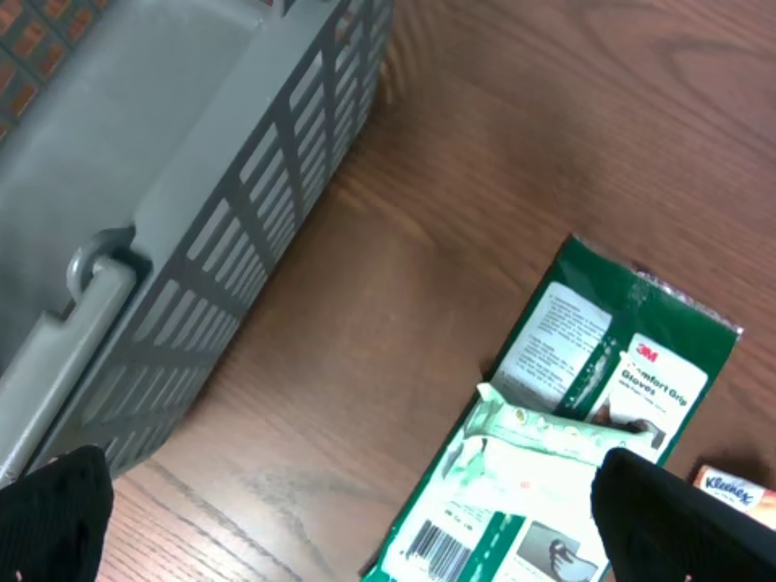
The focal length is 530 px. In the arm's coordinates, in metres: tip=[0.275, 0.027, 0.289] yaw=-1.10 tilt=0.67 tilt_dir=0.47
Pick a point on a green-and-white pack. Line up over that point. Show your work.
Green-and-white pack: pixel (618, 350)
Where the gripper would land: (344, 425)
Error right in the image: about 0.198 m
Error up in the image: about 0.056 m
Image right, in the arm's axes = (cos(yaw), sin(yaw)) = (cos(-1.10), sin(-1.10)) = (0.454, -0.891)
Image up, in the arm's axes = (-sin(yaw), cos(yaw)) = (0.891, 0.454)
Move = error right * image right + error up * image up = 0.198 * (0.454, -0.891) + 0.056 * (0.891, 0.454) = (0.140, -0.151) m
Goal = tip + move = (0.275, 0.027) + (0.140, -0.151) = (0.415, -0.124) m
Distance to move = sqrt(0.140^2 + (-0.151)^2) = 0.206 m
Already lined up (within 0.02 m)? 0.206 >= 0.02, so no
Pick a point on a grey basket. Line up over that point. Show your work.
Grey basket: pixel (75, 180)
Where the gripper would land: (344, 425)
Error right in the image: about -0.212 m
Error up in the image: about 0.183 m
Image right, in the arm's axes = (cos(yaw), sin(yaw)) = (cos(-1.10), sin(-1.10)) = (0.454, -0.891)
Image up, in the arm's axes = (-sin(yaw), cos(yaw)) = (0.891, 0.454)
Move = error right * image right + error up * image up = -0.212 * (0.454, -0.891) + 0.183 * (0.891, 0.454) = (0.067, 0.272) m
Goal = tip + move = (0.275, 0.027) + (0.067, 0.272) = (0.342, 0.299) m
Distance to move = sqrt(0.067^2 + 0.272^2) = 0.280 m
Already lined up (within 0.02 m)? 0.280 >= 0.02, so no
